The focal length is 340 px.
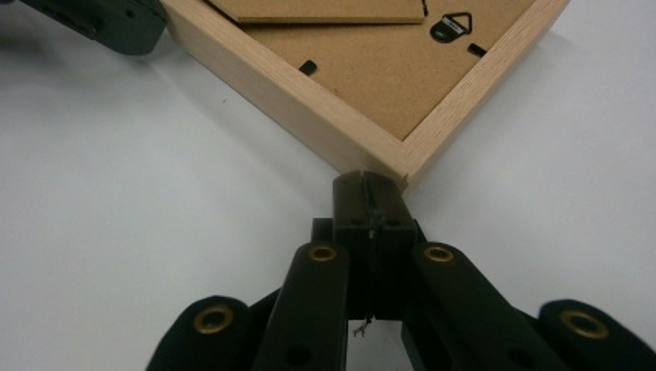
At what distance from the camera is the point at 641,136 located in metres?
0.136

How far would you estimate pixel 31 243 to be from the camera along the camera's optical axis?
114mm

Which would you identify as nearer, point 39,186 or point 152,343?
point 152,343

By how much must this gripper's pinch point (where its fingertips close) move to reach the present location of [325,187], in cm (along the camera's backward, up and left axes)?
(-1.2, 0.6, 0.9)

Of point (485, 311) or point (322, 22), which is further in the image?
point (322, 22)

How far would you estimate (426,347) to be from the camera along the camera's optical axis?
0.066 m

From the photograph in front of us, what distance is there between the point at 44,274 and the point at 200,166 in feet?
0.199

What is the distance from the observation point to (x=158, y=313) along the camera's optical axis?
4.14 inches

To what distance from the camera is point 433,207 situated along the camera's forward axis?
0.122 metres

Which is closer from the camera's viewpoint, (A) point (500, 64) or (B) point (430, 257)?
(B) point (430, 257)

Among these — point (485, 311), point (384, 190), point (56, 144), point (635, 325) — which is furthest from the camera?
point (56, 144)

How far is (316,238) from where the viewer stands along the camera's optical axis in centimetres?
8.0

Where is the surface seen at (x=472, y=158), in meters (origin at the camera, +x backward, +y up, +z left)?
(-0.131, 0.010, -0.057)

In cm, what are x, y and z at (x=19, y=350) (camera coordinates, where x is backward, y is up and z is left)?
(-10.0, -4.9, 9.2)

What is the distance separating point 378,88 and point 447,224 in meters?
0.055

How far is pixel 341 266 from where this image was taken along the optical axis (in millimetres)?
65

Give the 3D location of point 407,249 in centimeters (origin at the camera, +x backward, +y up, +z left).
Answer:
(-7.3, -1.4, -1.7)

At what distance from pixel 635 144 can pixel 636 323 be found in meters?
0.072

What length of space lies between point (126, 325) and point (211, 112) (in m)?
0.083

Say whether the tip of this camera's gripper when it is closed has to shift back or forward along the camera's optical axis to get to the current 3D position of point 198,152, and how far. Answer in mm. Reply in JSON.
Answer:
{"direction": "forward", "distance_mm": 19}

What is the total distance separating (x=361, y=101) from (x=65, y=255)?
0.374 ft

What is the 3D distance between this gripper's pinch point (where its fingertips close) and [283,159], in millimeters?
35

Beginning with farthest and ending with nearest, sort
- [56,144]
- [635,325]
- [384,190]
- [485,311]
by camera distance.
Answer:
[56,144]
[635,325]
[384,190]
[485,311]

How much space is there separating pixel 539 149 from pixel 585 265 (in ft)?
0.151

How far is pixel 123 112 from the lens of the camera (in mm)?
139

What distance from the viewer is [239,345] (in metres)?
0.052

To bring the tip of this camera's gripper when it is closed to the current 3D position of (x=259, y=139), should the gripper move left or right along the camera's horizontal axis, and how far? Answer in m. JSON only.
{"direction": "left", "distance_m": 0.036}
